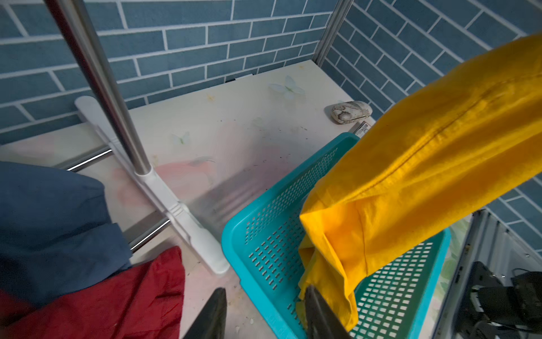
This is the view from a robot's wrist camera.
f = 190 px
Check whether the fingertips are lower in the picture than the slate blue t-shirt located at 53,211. yes
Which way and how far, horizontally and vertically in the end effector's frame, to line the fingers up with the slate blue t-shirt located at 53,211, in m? left by 0.289 metres; down by 0.062 metres
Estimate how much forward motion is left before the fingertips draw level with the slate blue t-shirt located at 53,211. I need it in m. 0.152 metres
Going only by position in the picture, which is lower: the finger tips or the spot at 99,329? the spot at 99,329
